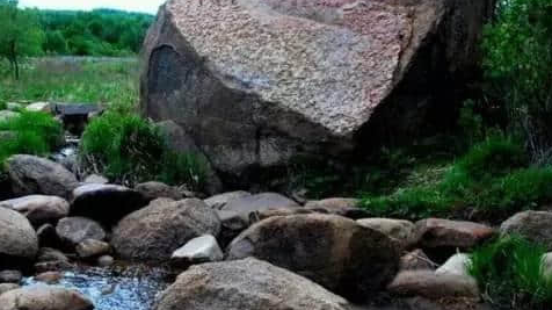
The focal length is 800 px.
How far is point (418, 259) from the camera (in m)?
5.982
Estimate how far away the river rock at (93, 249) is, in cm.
689.5
